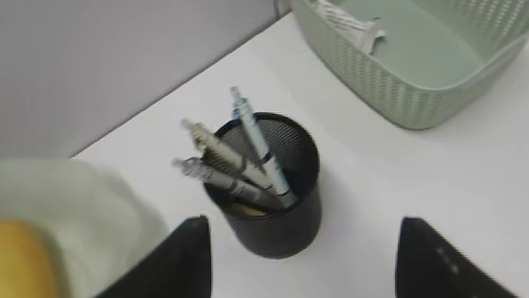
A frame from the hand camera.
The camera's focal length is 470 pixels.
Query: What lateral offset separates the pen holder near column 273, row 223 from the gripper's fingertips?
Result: 1.6 cm to the left
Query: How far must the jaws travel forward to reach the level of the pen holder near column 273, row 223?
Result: 17.2 cm
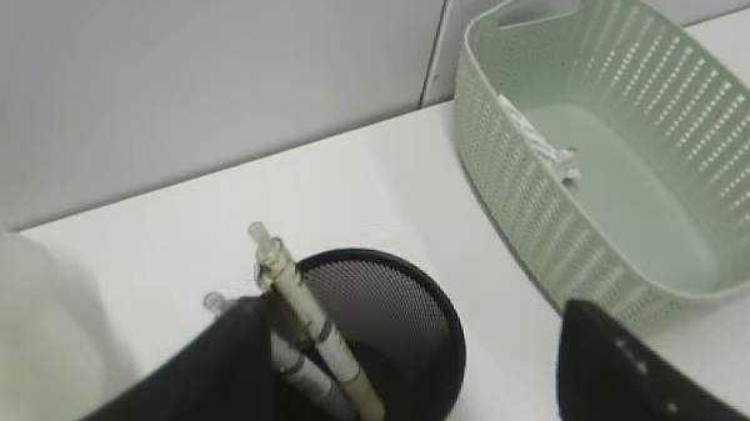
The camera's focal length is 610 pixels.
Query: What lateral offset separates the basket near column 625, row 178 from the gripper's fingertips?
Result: 15.2 cm to the right
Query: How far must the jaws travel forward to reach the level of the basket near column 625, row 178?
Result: 29.9 cm
